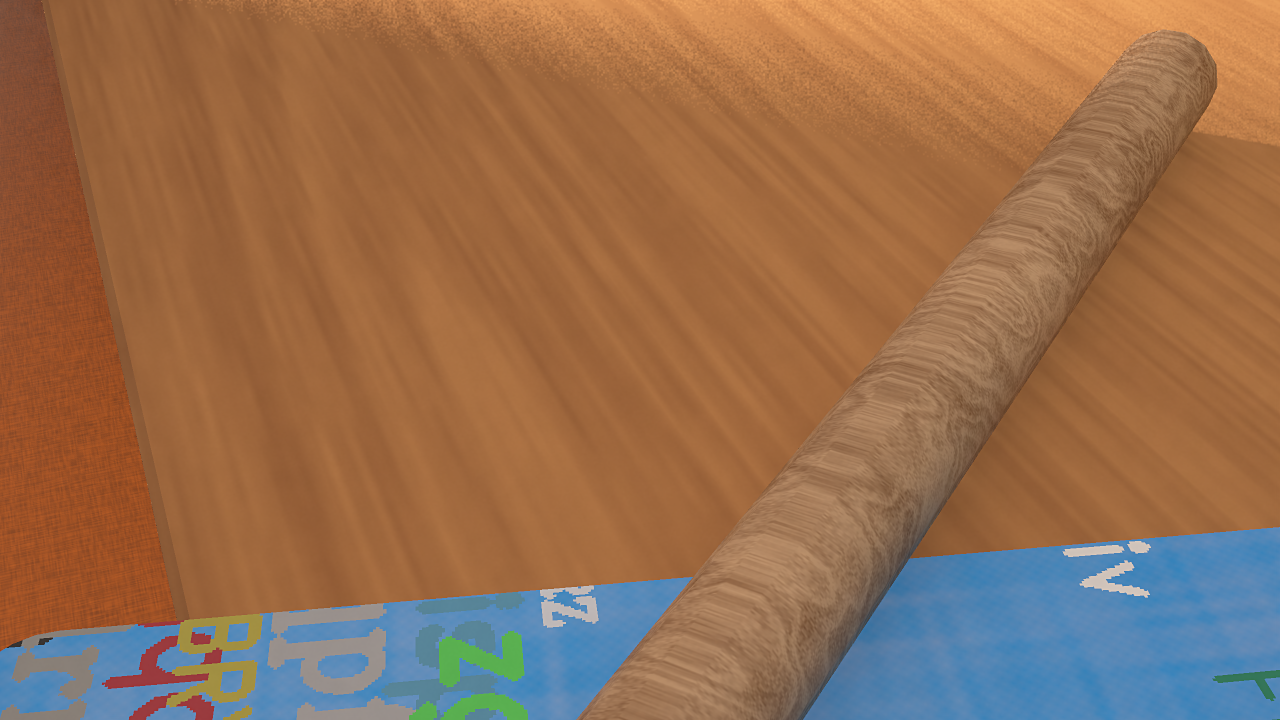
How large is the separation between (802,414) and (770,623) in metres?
0.09

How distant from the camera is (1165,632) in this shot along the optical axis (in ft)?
0.85

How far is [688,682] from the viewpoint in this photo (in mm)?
216

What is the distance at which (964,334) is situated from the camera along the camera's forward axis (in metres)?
0.29

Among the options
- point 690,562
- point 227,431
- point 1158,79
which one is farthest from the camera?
point 1158,79

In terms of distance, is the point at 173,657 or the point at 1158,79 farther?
the point at 1158,79

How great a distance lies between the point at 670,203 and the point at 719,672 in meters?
0.19

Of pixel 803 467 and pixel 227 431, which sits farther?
pixel 227 431

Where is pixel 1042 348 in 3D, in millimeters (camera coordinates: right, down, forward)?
(75, -2, 306)

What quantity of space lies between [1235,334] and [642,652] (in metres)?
0.17

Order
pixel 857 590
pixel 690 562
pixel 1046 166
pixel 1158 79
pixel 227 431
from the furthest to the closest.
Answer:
1. pixel 1158 79
2. pixel 1046 166
3. pixel 227 431
4. pixel 690 562
5. pixel 857 590

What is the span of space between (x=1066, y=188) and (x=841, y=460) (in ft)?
0.36

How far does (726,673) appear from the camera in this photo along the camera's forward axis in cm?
21.9

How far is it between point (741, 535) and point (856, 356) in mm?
95

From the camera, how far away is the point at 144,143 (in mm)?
420

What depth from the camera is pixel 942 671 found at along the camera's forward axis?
9.98 inches

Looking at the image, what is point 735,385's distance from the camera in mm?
322

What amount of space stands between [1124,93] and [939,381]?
0.13 m

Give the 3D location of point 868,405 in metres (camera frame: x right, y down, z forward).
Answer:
(0.038, 0.007, 0.270)

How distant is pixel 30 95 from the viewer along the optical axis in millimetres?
2390

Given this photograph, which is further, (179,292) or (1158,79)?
(1158,79)

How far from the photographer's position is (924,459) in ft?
0.87

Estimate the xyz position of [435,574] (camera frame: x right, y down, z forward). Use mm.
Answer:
(-34, 36, 275)
